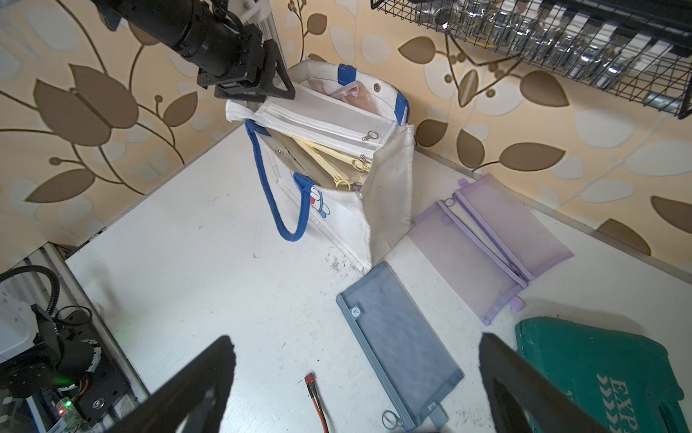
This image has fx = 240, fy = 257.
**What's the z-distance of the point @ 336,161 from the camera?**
Somewhere near 375 millimetres.

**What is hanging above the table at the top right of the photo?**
A black wire rack holding clear containers

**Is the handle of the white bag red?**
No, the handle of the white bag is blue.

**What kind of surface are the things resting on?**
A white tabletop

